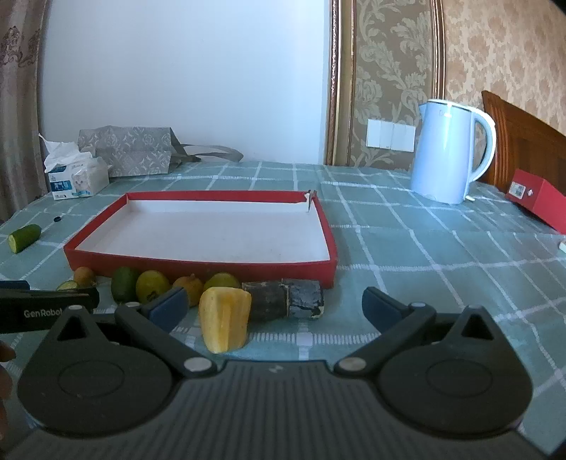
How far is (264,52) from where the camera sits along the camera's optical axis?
2.446 ft

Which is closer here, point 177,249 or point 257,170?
point 177,249

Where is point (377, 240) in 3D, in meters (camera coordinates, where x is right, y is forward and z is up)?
(0.148, 0.360, -0.023)

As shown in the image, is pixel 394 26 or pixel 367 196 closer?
pixel 367 196

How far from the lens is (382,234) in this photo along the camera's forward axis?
14.78 inches

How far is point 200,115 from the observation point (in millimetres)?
839

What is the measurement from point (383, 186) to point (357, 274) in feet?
1.198

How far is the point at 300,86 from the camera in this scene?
795mm

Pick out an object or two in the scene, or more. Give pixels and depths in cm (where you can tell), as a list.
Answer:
- pale blue kettle (451, 150): 48.4 cm
- red box (537, 199)

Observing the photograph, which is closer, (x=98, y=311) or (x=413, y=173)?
(x=98, y=311)

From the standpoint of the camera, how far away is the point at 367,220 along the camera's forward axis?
0.417m

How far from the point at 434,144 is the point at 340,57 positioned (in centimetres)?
39.1

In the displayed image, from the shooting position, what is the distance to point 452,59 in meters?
0.666

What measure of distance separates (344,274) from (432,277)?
0.376 feet

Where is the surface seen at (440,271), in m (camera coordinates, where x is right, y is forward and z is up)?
(0.213, 0.287, -0.061)

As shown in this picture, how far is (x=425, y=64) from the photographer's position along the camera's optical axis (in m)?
0.654

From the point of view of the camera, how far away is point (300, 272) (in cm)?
24.8

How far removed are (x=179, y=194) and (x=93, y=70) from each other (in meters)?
0.867
